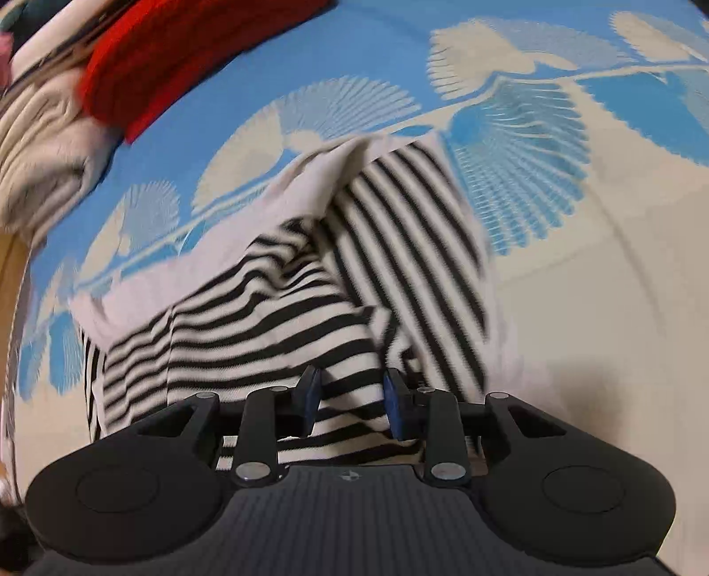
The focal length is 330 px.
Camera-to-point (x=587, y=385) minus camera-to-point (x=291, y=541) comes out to 11.4 centimeters.
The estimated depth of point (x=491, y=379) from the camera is 17.8 centimeters.
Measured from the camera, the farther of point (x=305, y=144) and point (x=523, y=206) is point (x=305, y=144).
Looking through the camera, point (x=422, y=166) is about 23.8 centimeters away.
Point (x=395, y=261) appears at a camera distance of 22.4 centimeters.
